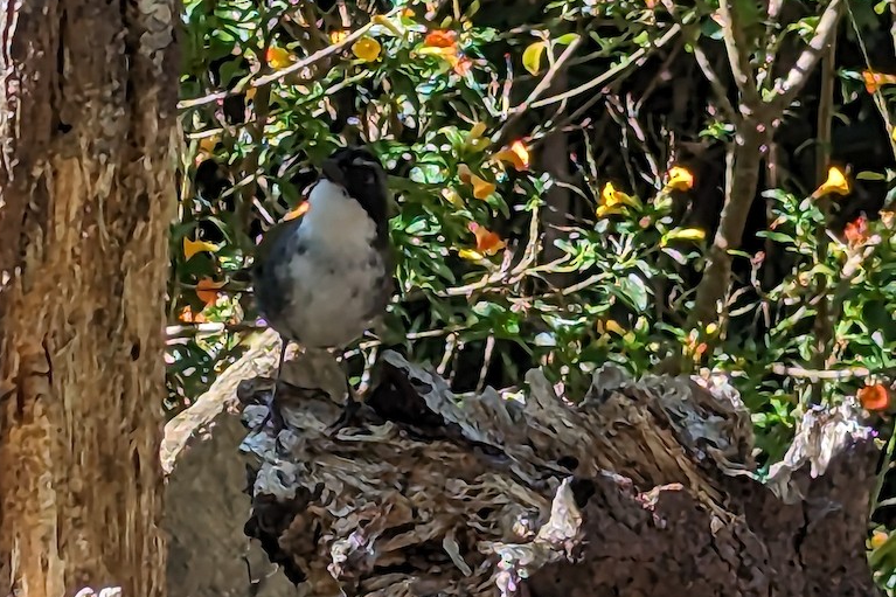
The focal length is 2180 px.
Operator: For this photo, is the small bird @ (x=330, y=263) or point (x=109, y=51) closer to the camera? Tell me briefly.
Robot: Of the small bird @ (x=330, y=263) and point (x=109, y=51), the shallower in depth is point (x=109, y=51).
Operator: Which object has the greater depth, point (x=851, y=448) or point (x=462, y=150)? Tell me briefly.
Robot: Of point (x=851, y=448) and point (x=462, y=150), the more distant from the viewpoint is point (x=462, y=150).
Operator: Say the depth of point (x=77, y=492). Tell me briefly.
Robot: The distance from the camera to point (x=77, y=492) is 79.4 cm.
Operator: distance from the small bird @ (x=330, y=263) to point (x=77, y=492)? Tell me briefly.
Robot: The small bird @ (x=330, y=263) and point (x=77, y=492) sit about 25.5 cm from each other.
